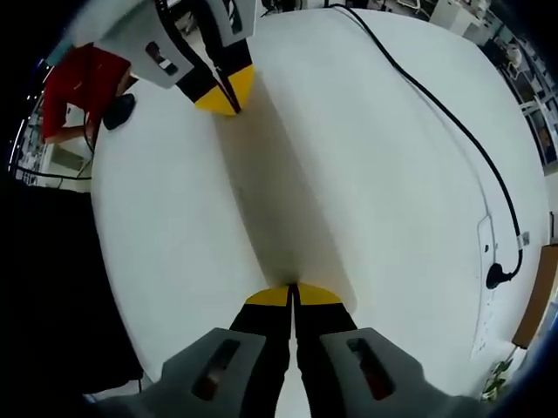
Q1. how far away is point column 154, row 207 from the camera in this shot
(Unit: inches) Round it. Leave out the unit.
A1. 7

Q2. What is the direct line distance between point column 364, row 108 and point column 218, row 173? (Unit: inches) Round it. Leave out the unit.
A2. 6

Q3. the depth at point column 218, row 173? (Unit: inches) Round it. Leave out the unit.
A3. 6

Q4. Point column 248, row 138 is how far from the camera? (Unit: inches) Round it. Leave out the unit.
A4. 7

Q5. How much distance separates the camera from point column 364, row 108? (Unit: inches) Round it. Leave out the unit.
A5. 6

